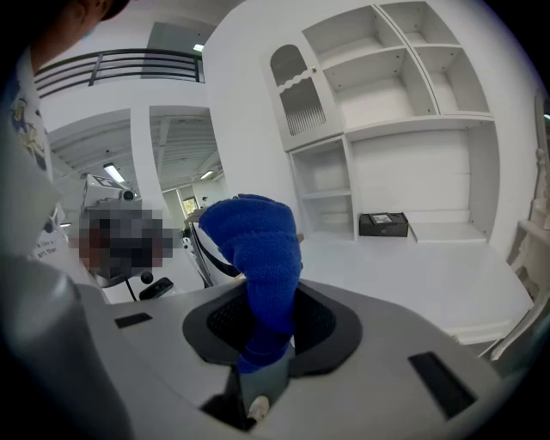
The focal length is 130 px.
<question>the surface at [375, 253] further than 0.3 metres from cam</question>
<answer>yes</answer>
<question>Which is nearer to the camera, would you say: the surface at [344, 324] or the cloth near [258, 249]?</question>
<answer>surface at [344, 324]</answer>
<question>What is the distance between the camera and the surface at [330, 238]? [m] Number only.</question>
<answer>0.679</answer>
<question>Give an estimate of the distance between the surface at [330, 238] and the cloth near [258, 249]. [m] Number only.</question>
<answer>0.686</answer>
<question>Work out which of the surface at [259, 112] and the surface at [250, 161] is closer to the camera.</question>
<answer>surface at [259, 112]</answer>
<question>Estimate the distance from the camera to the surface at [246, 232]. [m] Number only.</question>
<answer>0.080</answer>
